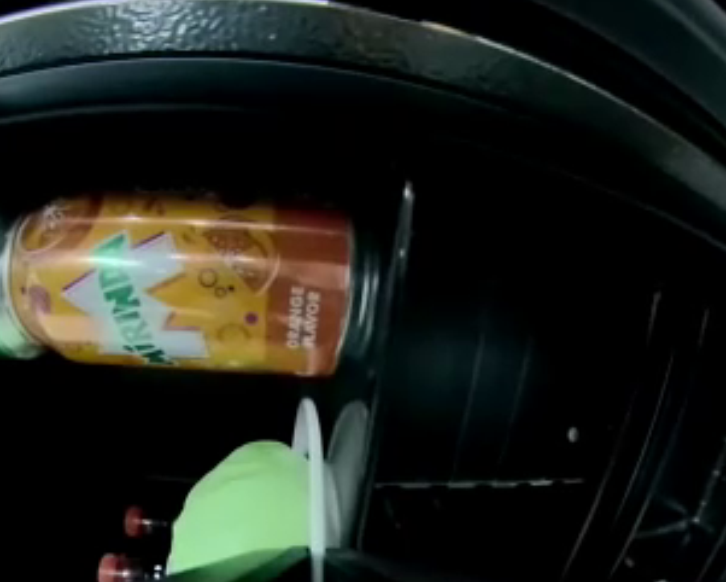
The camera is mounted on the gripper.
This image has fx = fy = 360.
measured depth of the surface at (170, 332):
9 cm
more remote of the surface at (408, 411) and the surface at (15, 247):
the surface at (408, 411)
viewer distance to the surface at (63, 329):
9 cm
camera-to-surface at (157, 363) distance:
10 cm
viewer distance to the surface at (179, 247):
9 cm
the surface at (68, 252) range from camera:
8 cm
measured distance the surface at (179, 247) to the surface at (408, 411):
35 cm
